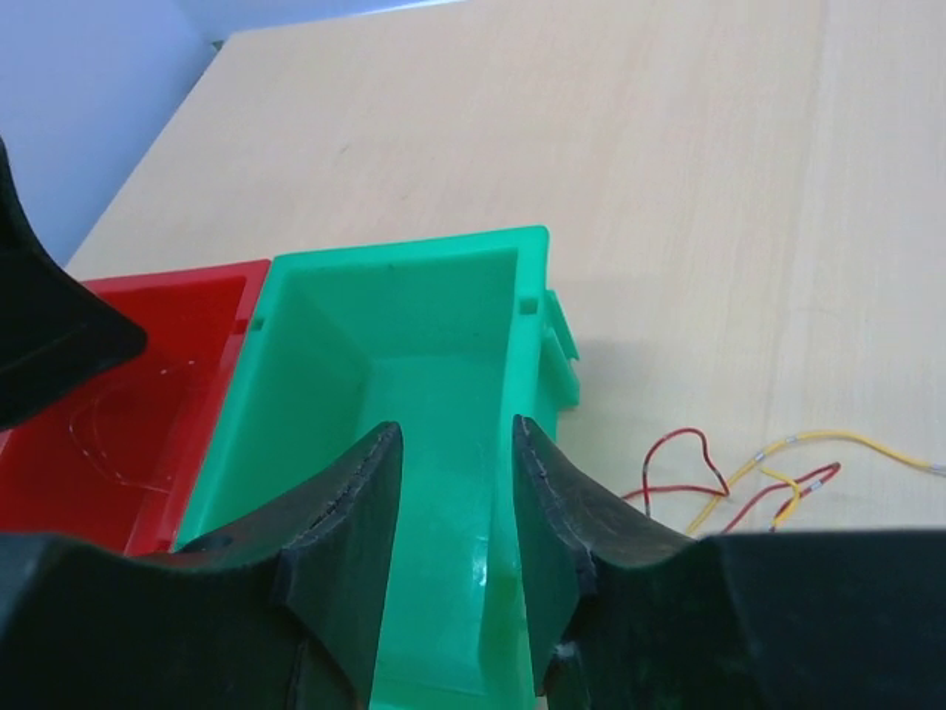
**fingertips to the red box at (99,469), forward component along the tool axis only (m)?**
0.062 metres or so.

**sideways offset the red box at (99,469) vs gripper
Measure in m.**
I'd say 0.181 metres to the left.

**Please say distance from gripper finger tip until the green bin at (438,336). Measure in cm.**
Looks like 12.6 centimetres.

